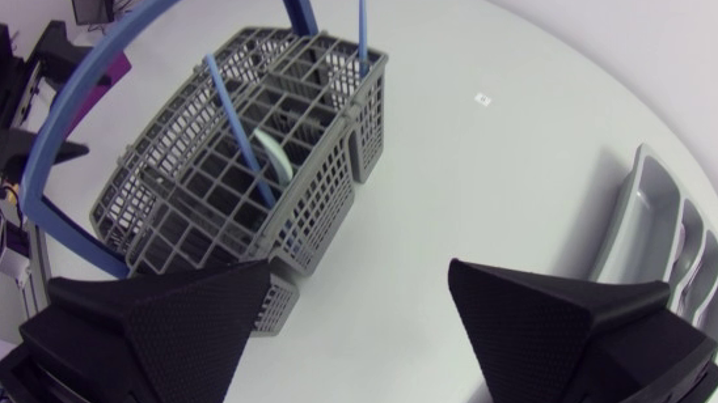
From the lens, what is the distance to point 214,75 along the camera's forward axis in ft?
0.424

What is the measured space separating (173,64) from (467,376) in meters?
0.609

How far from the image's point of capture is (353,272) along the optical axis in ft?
0.828

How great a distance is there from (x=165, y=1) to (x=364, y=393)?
28.8 cm

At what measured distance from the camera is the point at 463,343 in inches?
8.60

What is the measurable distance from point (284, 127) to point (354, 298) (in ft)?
0.491

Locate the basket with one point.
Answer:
(316,212)

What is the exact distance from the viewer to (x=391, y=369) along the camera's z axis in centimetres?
21.5

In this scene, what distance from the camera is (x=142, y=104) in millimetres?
379

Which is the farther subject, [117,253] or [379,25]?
[379,25]

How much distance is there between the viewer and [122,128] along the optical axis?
1.185 ft

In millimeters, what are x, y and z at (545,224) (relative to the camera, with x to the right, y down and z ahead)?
(185, 24, 254)

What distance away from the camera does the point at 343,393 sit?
0.209 meters

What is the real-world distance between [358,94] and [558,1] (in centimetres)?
46.7

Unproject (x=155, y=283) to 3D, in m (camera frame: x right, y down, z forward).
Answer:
(-0.044, 0.018, 0.052)

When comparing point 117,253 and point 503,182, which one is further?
point 503,182

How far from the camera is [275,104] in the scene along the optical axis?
177 millimetres

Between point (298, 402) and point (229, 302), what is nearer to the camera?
point (229, 302)

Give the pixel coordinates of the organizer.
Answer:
(670, 244)
